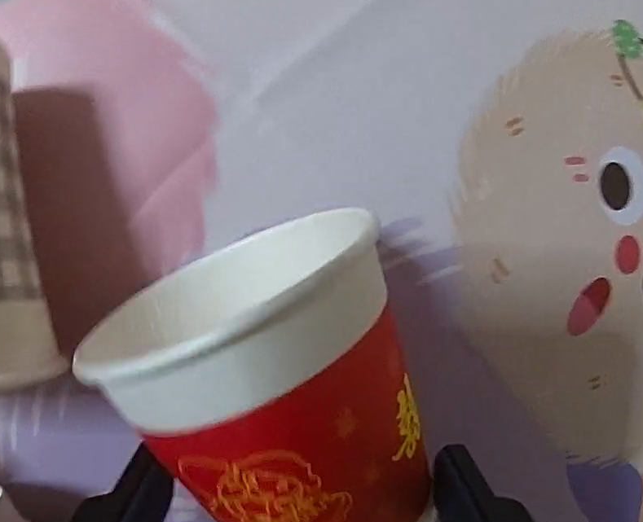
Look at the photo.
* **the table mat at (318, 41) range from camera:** 16 centimeters
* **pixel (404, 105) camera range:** 17 centimeters
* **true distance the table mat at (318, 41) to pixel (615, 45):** 14 centimeters
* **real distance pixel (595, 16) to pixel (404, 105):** 11 centimeters
